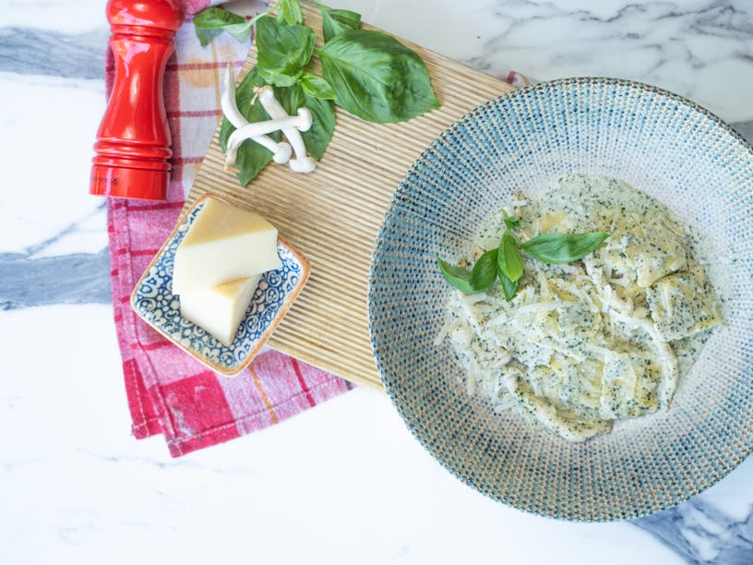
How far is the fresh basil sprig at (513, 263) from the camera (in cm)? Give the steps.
Edges: (437, 260), (609, 234)
Physical size: about 11.3 cm
Size in the image = sqrt((609 - 437)^2 + (260 - 234)^2) = 174 px
Focal length: about 1290 px
Distance = focal length * physical size / size in the image = 1290 * 11.3 / 174 = 83.8 cm
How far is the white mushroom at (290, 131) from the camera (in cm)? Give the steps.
Edges: (268, 85), (308, 173)
Physical size: about 6.6 cm
Size in the image = sqrt((308 - 268)^2 + (173 - 85)^2) = 97 px
Distance = focal length * physical size / size in the image = 1290 * 6.6 / 97 = 87.8 cm
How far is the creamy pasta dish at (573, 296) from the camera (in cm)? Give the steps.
Edges: (448, 307), (722, 309)
Physical size: about 18.2 cm
Size in the image = sqrt((722 - 448)^2 + (309 - 307)^2) = 274 px
Distance = focal length * physical size / size in the image = 1290 * 18.2 / 274 = 85.7 cm
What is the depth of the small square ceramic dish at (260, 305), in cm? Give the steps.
Edges: (279, 236), (192, 358)
Physical size: about 10.1 cm
Size in the image = sqrt((279 - 192)^2 + (358 - 236)^2) = 150 px
Distance = focal length * physical size / size in the image = 1290 * 10.1 / 150 = 86.9 cm
